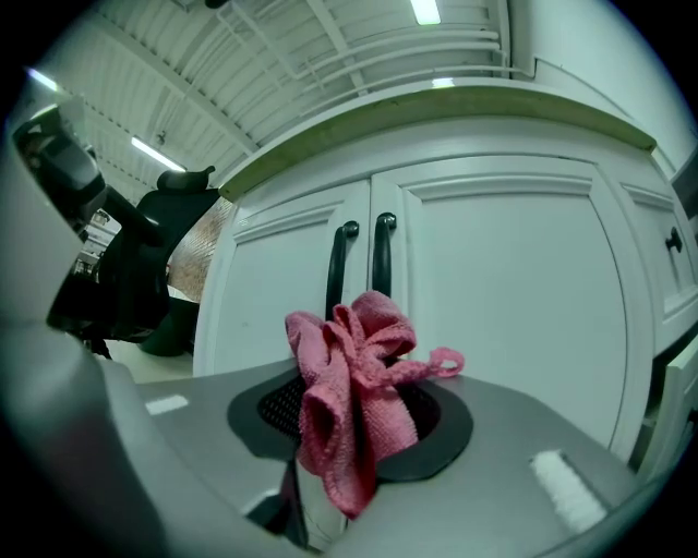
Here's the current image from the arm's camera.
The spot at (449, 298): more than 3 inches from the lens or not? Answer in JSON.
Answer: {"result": true}
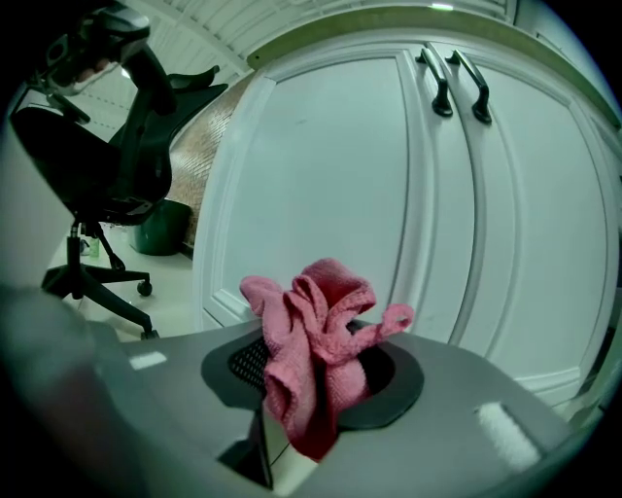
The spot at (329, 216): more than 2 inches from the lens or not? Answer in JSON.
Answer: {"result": true}
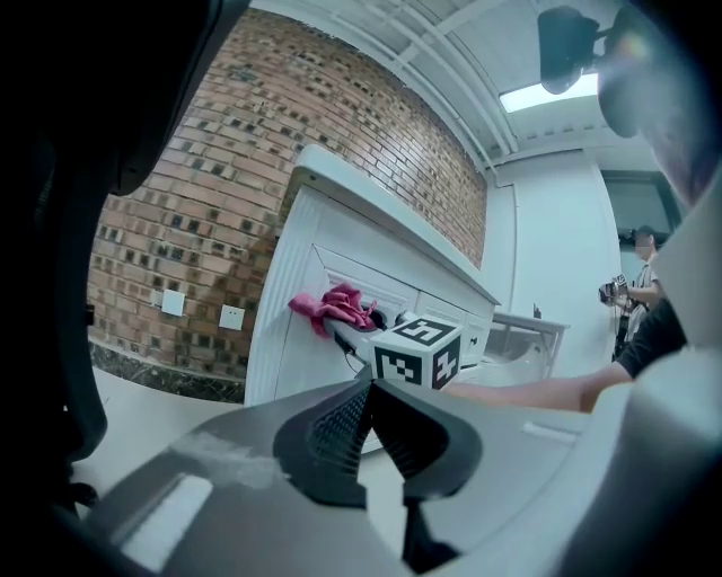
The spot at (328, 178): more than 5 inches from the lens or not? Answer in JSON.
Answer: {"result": true}
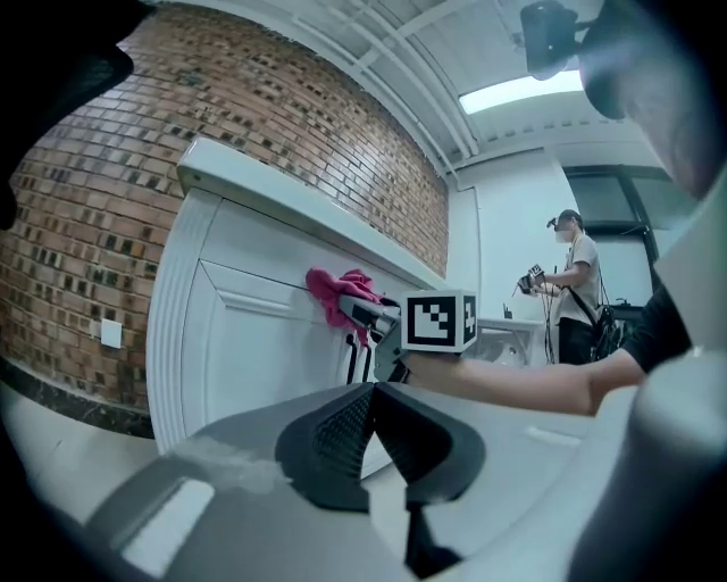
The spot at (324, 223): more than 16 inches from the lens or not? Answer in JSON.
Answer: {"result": false}
